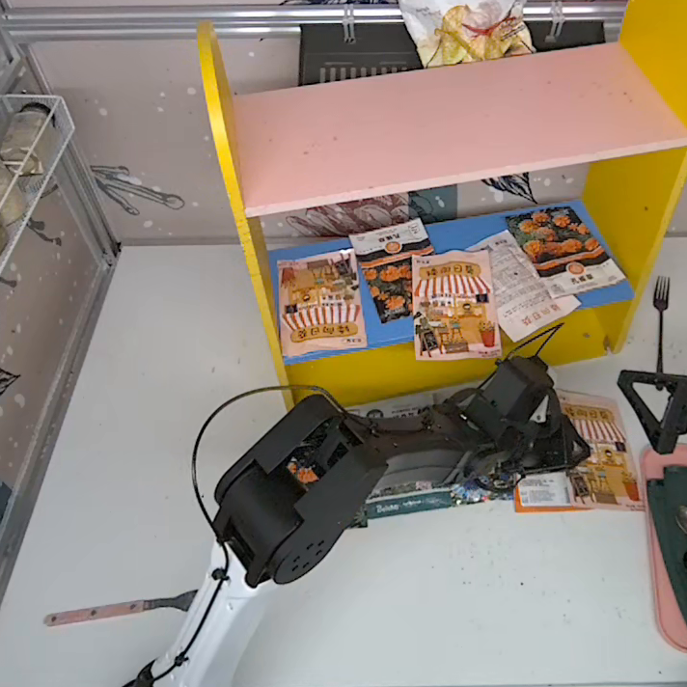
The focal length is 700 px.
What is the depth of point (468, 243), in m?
1.020
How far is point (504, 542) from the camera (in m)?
0.896
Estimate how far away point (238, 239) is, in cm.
72.9
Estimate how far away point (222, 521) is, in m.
0.572
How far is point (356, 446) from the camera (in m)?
0.585
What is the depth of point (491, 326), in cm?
93.2
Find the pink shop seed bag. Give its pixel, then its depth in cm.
(455, 317), 94.1 cm
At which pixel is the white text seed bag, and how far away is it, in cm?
(525, 307), 94.7 cm
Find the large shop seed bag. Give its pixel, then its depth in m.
(322, 294), 0.963 m
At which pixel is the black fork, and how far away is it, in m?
(662, 286), 1.157 m
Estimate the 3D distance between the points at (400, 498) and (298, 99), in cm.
52.1
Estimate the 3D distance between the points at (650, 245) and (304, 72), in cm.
51.1
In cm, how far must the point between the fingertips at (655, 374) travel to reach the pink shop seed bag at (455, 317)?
34.6
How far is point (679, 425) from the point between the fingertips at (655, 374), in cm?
10.4
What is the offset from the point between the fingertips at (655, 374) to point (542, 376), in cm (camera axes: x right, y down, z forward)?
-7.0, 2.1, 16.9
